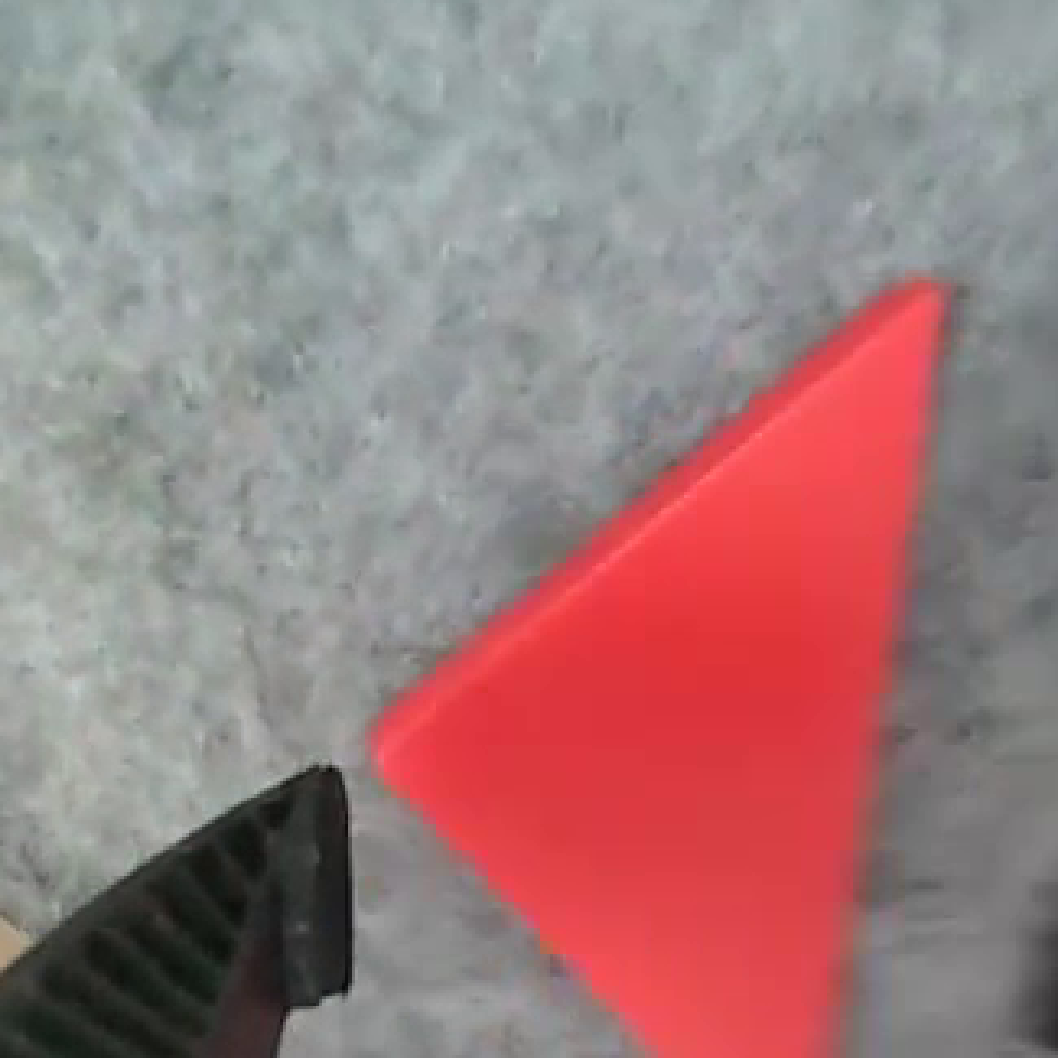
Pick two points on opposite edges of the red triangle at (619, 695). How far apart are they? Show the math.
Physical size ≈ 4.7 cm
Opposite edges: (443, 667), (873, 736)
Apparent size = √((873 - 443)² + (736 - 667)²) = 436 px
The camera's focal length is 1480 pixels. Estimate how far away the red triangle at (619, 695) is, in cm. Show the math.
Depth = focal length · physical size / apparent size = 1480 · 4.7 / 436 = 16.0 cm
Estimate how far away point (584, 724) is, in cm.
15.4
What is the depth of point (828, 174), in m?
0.143
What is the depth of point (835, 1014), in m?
0.172
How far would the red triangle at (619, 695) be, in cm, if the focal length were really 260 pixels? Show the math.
Depth = focal length · physical size / apparent size = 260 · 4.7 / 436 = 2.8 cm
